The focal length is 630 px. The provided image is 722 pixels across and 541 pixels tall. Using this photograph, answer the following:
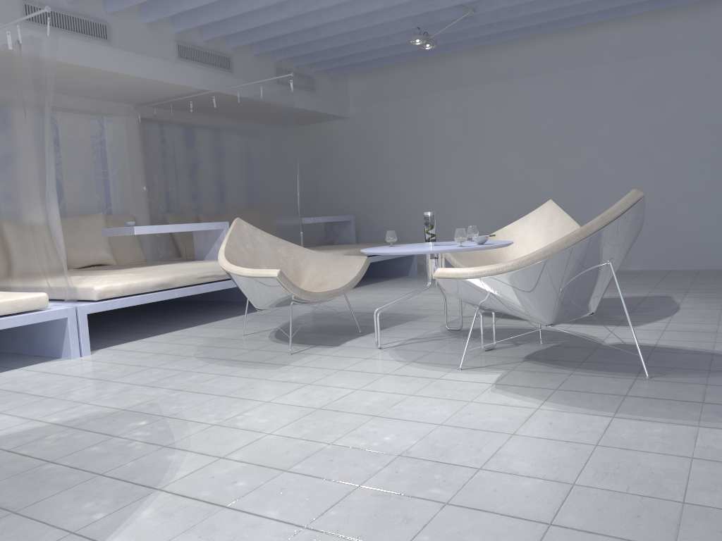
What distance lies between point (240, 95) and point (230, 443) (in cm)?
492

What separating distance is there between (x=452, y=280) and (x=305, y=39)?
424 cm

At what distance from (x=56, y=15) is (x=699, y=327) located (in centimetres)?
478

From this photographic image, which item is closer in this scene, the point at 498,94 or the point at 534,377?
the point at 534,377

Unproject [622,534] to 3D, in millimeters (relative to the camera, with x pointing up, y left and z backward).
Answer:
(-566, -560, -1339)

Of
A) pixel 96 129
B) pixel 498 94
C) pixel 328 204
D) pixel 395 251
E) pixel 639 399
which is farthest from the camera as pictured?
pixel 328 204

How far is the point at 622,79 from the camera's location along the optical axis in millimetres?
6350

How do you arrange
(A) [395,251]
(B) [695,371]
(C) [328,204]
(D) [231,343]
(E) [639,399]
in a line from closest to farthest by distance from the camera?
(E) [639,399]
(B) [695,371]
(A) [395,251]
(D) [231,343]
(C) [328,204]

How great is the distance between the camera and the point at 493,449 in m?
1.86

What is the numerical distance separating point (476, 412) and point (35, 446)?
152 centimetres

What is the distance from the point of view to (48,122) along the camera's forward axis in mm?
3503

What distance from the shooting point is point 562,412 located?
84.8 inches

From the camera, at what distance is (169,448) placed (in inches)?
80.1

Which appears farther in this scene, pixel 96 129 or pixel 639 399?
pixel 96 129

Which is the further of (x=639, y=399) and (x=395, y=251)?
(x=395, y=251)

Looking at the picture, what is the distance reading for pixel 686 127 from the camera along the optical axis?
6102 millimetres

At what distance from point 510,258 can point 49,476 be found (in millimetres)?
3258

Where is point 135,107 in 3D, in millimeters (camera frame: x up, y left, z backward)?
(1669, 2303, -6392)

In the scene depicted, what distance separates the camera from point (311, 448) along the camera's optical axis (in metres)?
1.96

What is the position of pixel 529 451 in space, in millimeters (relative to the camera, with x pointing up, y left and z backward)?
(-529, -492, -1822)

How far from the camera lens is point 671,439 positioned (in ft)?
6.08

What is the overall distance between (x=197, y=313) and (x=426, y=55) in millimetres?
3883

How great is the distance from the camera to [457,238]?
311 cm
